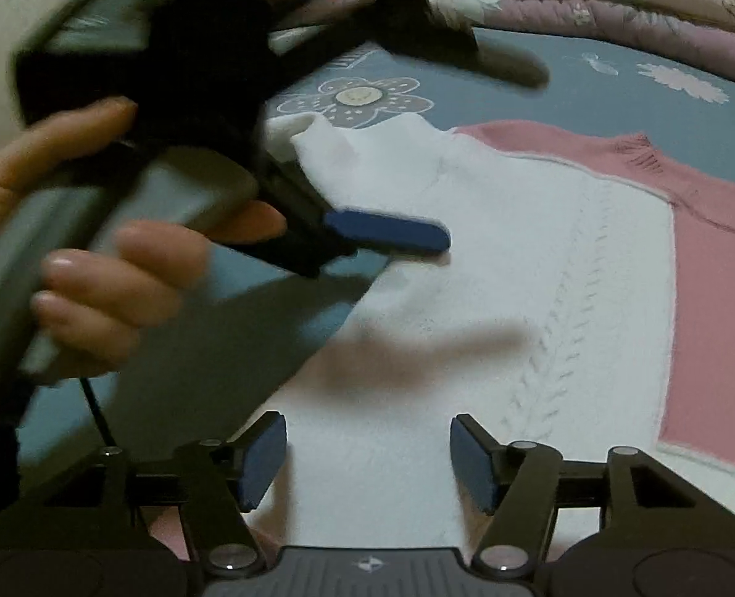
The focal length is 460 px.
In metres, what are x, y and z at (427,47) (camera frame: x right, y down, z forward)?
(0.018, -0.078, 0.126)

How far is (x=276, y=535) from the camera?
6.02 inches

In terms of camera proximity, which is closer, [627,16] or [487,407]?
[487,407]

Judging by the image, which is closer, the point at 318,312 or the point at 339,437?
the point at 339,437

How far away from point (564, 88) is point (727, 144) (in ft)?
0.679

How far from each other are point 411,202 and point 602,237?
0.121 m

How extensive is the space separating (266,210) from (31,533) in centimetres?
13.7

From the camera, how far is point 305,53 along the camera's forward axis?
0.430 ft

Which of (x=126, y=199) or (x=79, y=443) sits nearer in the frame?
(x=126, y=199)

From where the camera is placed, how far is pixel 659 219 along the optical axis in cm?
26.4

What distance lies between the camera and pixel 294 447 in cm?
18.0

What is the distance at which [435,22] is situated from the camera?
4.75 inches

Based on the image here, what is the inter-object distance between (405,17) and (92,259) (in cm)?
11.6

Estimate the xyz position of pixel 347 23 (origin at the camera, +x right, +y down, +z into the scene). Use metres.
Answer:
(-0.007, -0.086, 0.124)

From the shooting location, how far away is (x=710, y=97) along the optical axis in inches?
18.59

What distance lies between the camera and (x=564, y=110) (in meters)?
0.420

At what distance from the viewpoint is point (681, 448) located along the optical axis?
15.3 centimetres

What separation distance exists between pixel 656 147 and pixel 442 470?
374mm

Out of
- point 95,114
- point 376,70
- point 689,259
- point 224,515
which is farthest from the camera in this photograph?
point 376,70

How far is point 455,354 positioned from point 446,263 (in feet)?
0.182

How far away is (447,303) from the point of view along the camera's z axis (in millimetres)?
222

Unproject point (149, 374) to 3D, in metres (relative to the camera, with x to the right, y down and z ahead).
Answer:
(-0.117, 0.040, 0.223)

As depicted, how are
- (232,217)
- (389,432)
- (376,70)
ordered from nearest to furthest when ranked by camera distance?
(232,217) → (389,432) → (376,70)
